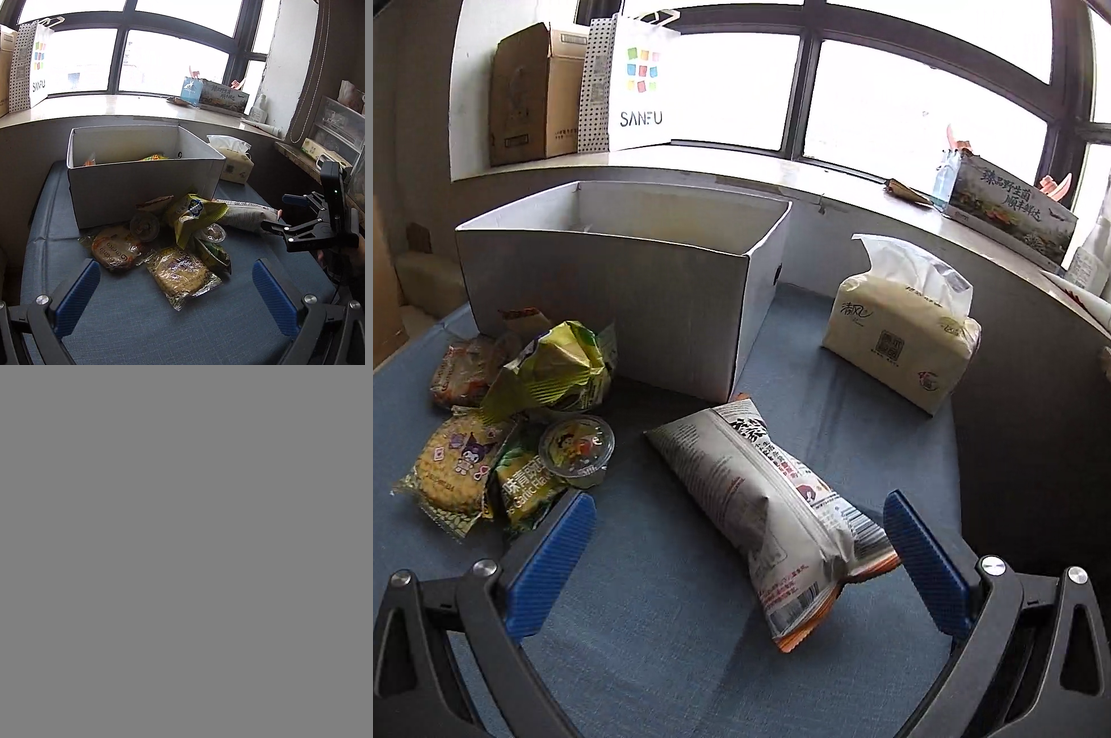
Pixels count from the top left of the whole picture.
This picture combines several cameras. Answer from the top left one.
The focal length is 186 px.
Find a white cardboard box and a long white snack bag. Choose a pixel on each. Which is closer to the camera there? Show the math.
White cardboard box: at (148, 181), depth ≈ 30.0 cm
Long white snack bag: at (247, 214), depth ≈ 35.0 cm
Compare the depths: 30.0 < 35.0
Closer to the camera: white cardboard box
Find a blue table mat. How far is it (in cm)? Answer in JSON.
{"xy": [151, 323], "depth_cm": 20.2}
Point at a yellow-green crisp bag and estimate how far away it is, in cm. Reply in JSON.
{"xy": [191, 214], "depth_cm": 28.2}
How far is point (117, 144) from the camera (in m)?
0.428
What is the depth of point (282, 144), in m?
0.700
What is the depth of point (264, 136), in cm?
67.8
